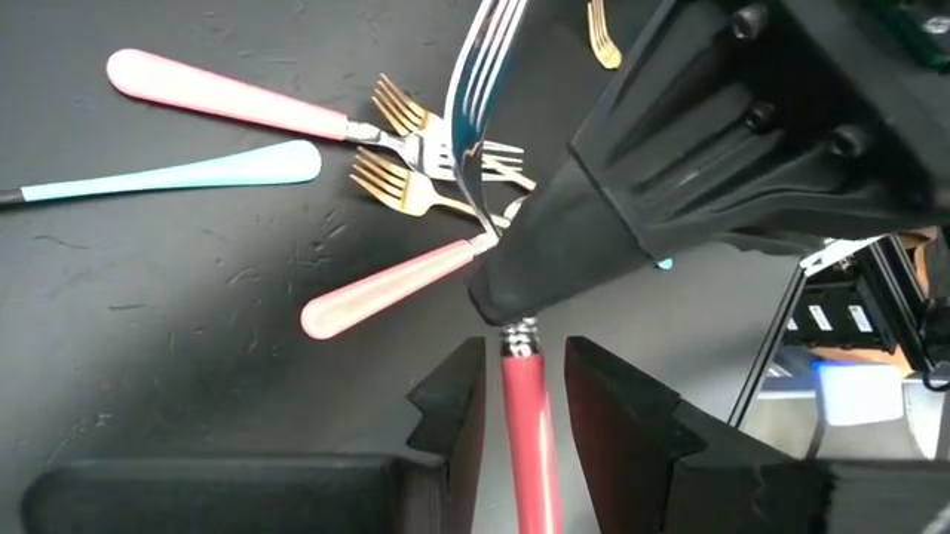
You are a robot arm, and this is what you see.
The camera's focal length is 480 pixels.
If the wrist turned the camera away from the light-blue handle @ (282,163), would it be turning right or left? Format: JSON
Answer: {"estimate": "right"}
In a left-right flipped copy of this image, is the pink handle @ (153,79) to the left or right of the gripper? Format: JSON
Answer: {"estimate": "right"}
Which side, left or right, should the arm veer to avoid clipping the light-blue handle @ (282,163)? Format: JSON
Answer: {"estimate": "right"}
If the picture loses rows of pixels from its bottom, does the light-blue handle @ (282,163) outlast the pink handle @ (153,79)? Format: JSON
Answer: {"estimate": "no"}
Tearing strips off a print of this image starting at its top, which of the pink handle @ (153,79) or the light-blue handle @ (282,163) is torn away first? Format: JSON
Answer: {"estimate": "the pink handle"}
